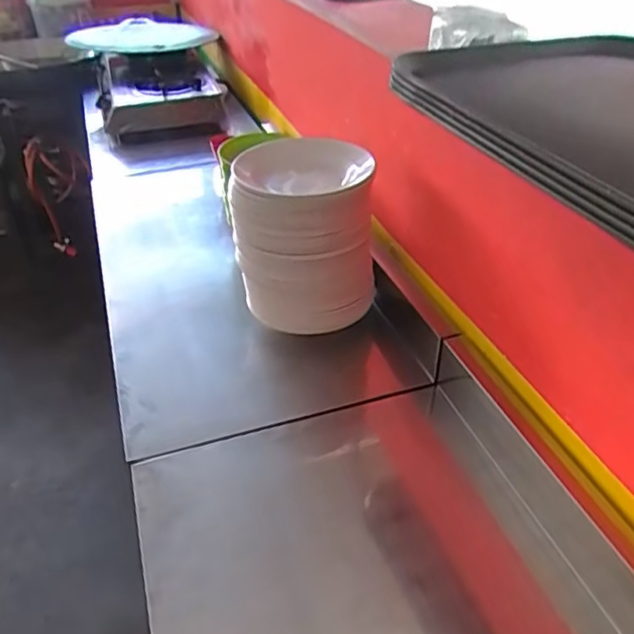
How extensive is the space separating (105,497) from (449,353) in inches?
51.41

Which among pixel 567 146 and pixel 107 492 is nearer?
pixel 567 146

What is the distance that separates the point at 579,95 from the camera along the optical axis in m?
0.860

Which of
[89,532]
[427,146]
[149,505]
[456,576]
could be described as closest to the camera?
[456,576]

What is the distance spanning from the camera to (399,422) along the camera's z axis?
96.1 cm

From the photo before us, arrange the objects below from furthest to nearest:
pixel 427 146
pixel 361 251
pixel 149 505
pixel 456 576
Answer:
pixel 361 251 > pixel 427 146 > pixel 149 505 > pixel 456 576

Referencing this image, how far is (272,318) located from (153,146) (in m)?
1.211

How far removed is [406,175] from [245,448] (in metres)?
0.489

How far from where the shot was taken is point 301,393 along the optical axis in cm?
107.2

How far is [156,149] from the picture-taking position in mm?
2040

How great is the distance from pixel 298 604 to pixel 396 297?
28.02 inches

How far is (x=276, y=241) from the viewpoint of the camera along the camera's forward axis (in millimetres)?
975

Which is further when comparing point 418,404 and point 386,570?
point 418,404

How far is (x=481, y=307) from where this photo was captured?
92.2 centimetres

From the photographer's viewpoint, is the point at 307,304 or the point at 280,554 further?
the point at 307,304

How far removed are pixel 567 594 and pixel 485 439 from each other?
0.807 feet

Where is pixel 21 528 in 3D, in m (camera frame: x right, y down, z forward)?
(-0.891, 0.638, 1.844)

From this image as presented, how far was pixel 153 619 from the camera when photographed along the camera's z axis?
683 mm

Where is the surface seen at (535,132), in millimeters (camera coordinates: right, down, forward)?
(317, -268, 887)

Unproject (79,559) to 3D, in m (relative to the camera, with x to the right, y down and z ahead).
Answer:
(-0.691, 0.705, 1.777)

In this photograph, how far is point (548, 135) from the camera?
0.896m

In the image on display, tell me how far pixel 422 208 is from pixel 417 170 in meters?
0.069

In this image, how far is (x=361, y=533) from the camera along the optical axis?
76.3 centimetres
